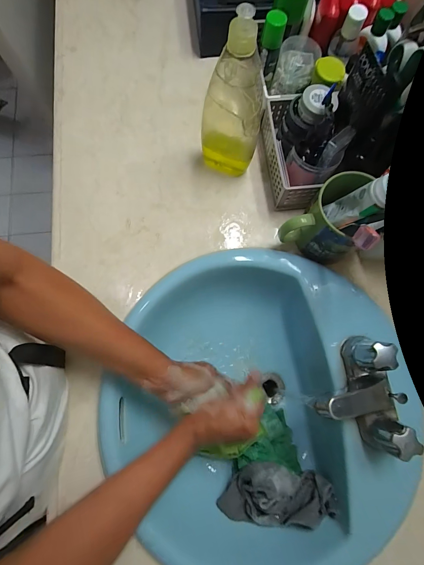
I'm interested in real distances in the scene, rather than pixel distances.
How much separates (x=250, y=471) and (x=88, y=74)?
76.3cm

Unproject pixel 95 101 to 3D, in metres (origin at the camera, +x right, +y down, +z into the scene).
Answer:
(-0.221, -0.343, 0.558)

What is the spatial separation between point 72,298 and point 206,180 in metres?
0.32

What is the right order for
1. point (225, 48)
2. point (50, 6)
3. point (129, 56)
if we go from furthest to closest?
point (50, 6)
point (129, 56)
point (225, 48)

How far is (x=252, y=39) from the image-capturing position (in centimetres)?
30.4

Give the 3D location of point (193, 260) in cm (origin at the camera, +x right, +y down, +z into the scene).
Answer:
(-2.9, -3.5, 47.3)

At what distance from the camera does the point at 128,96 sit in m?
0.58

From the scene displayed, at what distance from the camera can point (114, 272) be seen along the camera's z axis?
1.558ft

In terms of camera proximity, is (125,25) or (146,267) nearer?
(146,267)

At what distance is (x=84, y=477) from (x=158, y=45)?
798 mm

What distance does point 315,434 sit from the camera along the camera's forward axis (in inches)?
19.72

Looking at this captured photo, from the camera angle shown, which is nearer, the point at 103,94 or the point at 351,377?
the point at 351,377

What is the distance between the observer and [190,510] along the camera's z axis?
43.0 cm

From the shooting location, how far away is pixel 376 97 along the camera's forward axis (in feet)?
1.22

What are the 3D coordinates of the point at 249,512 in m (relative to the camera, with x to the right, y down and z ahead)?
(0.055, 0.340, 0.437)

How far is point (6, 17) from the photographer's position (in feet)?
2.92

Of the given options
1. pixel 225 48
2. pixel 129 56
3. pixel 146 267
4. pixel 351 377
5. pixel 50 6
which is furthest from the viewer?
pixel 50 6

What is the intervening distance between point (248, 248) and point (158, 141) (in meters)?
0.27

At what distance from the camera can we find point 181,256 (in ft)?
1.58

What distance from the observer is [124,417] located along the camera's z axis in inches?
16.61

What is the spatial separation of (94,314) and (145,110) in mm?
435

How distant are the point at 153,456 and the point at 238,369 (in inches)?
9.53

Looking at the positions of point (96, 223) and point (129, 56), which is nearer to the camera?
point (96, 223)
